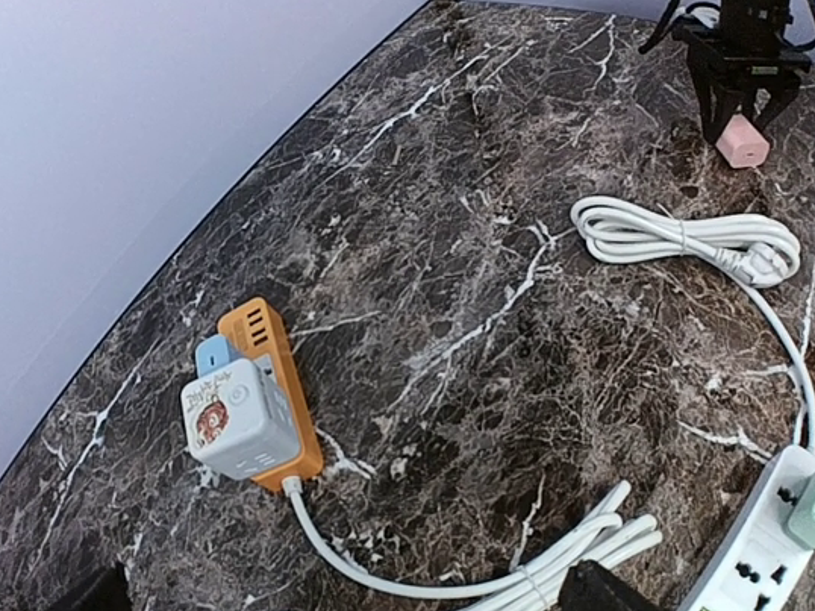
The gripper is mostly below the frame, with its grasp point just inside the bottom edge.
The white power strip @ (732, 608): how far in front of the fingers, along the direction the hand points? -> 2.1 in
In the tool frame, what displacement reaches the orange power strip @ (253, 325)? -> left 3.0 in, down 3.3 in, forward 12.9 in
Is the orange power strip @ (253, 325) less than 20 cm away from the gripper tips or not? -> nope
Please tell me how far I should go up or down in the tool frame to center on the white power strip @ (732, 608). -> down 4.9 in
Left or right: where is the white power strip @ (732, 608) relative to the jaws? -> right
